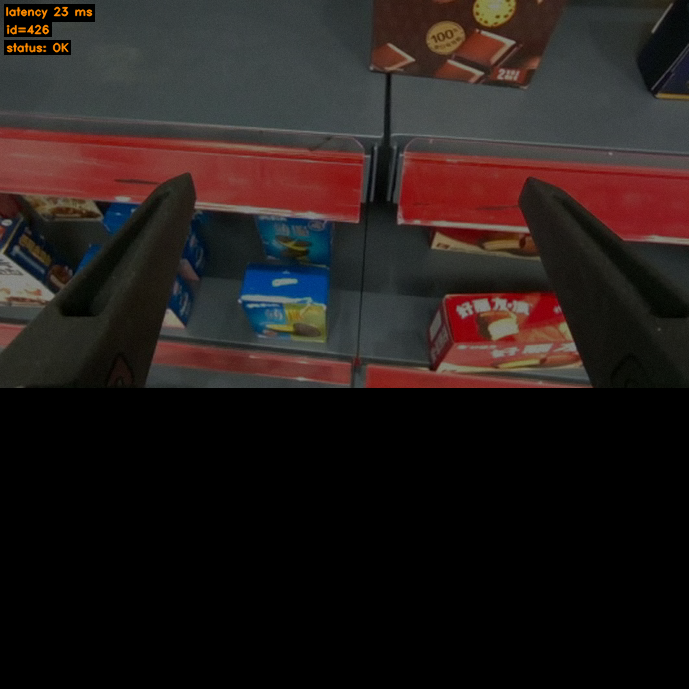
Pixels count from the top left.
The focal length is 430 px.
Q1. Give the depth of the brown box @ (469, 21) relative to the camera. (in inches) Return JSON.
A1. {"value_in": 8.6}

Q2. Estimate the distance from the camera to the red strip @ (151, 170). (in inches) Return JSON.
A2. {"value_in": 9.3}

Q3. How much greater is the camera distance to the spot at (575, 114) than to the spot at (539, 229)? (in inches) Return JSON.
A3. {"value_in": 4.6}

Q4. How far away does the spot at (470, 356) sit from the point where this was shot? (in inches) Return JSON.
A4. {"value_in": 19.3}

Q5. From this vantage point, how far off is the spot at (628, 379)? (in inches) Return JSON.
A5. {"value_in": 3.1}

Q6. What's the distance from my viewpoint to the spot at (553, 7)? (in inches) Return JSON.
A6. {"value_in": 8.1}

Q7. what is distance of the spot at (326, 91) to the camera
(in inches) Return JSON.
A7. {"value_in": 9.7}

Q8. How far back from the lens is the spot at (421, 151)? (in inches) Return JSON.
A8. {"value_in": 8.8}

